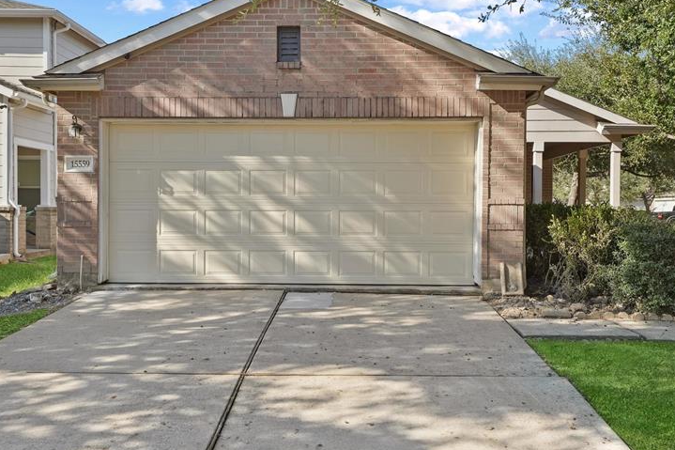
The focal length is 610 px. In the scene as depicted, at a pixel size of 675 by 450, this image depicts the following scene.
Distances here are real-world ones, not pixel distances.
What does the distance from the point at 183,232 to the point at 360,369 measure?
14.9 ft

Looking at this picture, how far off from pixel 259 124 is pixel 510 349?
4.82 m

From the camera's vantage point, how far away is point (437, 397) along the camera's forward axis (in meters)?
4.54

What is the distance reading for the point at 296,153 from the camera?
28.9 feet

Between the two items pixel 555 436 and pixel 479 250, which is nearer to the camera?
pixel 555 436

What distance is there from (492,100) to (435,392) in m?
5.14

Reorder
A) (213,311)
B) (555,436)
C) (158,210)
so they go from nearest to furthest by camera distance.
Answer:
(555,436)
(213,311)
(158,210)

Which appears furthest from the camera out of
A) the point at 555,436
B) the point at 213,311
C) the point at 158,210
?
the point at 158,210

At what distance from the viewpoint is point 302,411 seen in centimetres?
425

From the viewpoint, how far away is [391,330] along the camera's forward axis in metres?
6.67

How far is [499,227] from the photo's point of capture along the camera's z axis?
337 inches

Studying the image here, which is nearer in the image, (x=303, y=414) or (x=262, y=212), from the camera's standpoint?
(x=303, y=414)

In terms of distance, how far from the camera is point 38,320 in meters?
7.08

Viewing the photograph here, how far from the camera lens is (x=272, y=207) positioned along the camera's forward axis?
8.82 m

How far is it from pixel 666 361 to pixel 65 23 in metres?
16.0

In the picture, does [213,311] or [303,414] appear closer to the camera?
[303,414]

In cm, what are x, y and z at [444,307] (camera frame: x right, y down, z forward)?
(139, 107, 784)

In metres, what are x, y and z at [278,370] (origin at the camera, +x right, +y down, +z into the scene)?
(-0.51, 1.24, 5.18)

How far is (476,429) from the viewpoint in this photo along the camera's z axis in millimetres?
3955

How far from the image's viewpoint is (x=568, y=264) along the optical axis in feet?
27.5

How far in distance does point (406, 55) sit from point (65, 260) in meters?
5.67

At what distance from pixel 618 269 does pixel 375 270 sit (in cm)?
324

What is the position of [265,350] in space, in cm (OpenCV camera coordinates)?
(-69, 120, 581)
